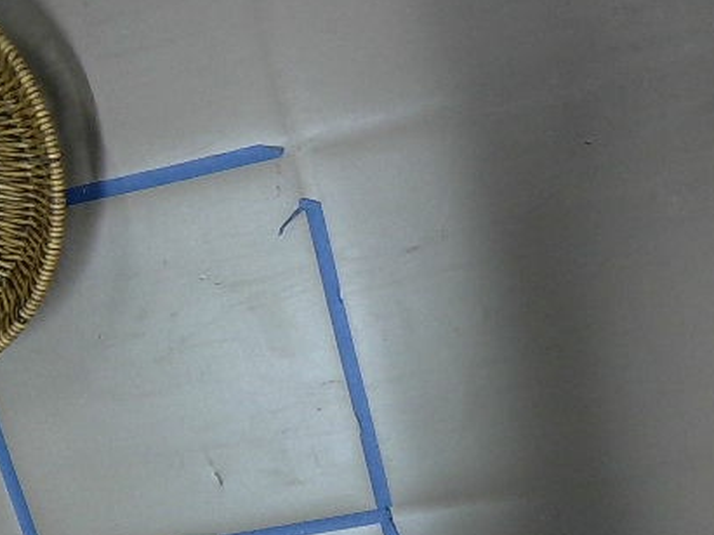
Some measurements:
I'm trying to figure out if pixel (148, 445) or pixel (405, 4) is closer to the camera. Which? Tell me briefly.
Should be pixel (405, 4).

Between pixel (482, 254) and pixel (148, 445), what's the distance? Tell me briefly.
24.2 centimetres or so.

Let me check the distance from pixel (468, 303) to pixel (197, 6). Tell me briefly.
My estimate is 22.7 centimetres.

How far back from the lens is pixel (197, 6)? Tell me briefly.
I'd estimate 45.5 centimetres.

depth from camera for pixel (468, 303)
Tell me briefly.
Maybe 47.2 centimetres.

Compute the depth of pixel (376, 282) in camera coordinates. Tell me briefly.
It's roughly 47.6 centimetres from the lens.

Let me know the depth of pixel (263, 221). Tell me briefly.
The depth is 47.6 centimetres.

